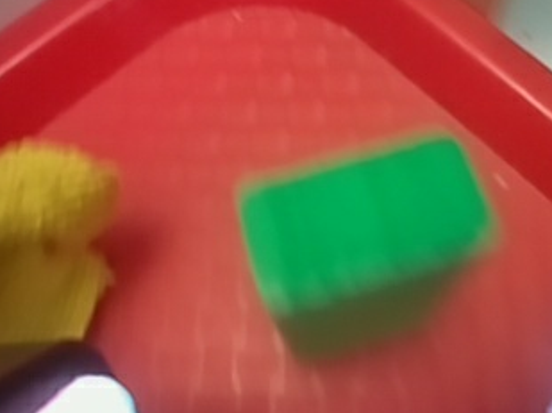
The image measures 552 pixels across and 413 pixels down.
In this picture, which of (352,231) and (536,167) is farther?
(536,167)

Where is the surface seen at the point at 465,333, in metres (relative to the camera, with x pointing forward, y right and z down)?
(0.123, 0.040, 0.027)

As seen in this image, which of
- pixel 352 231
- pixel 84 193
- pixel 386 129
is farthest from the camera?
pixel 386 129

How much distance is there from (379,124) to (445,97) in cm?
1.8

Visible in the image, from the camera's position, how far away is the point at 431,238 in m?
0.07

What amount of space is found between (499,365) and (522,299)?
1.5cm

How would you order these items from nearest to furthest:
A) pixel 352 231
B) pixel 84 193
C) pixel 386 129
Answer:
pixel 352 231
pixel 84 193
pixel 386 129

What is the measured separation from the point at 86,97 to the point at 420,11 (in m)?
0.09

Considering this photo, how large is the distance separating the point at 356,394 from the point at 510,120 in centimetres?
6.9

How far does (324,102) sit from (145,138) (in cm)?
4.5

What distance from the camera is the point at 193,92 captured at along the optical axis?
152 millimetres

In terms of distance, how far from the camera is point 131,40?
0.16m

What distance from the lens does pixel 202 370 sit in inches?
4.95

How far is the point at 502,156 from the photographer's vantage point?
0.446 ft

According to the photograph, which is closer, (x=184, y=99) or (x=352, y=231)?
(x=352, y=231)

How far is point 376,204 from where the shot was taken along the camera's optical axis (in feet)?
0.23

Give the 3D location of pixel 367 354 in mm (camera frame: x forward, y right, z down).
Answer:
(124, 19, 31)

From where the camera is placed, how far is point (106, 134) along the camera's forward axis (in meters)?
0.15

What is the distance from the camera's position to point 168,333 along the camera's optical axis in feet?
0.42

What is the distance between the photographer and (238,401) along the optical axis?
123 mm

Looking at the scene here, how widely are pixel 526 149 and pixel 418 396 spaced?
0.06 meters

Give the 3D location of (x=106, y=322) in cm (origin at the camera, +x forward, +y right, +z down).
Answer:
(13.1, -3.6, 2.5)
